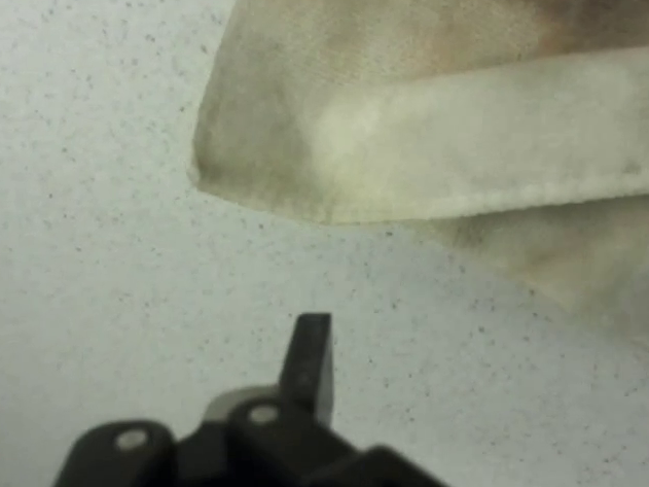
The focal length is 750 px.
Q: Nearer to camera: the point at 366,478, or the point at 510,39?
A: The point at 366,478.
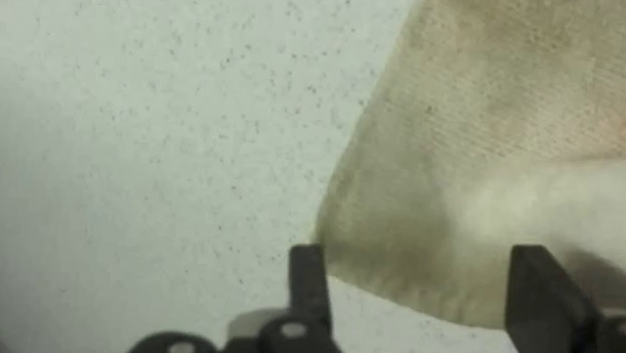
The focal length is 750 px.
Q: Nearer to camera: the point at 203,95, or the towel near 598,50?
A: The towel near 598,50.
